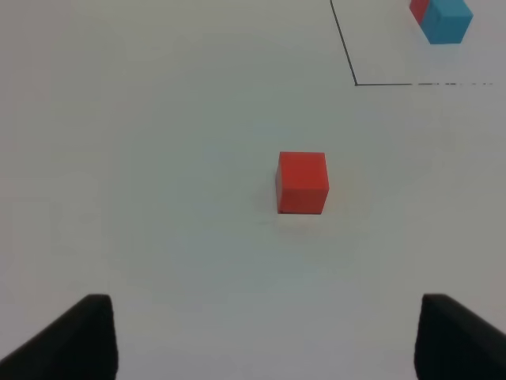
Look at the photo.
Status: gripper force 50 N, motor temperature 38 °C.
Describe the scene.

A plain, pale grey surface fills most of the view, with a block near the middle and more blocks partly in view at the top right. Thin dark lines form a corner near those blocks. Two dark, blurry gripper fingers show at the bottom corners.

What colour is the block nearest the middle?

Red.

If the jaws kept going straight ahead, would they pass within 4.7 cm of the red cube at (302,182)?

No

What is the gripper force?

The gripper force is 50 N.

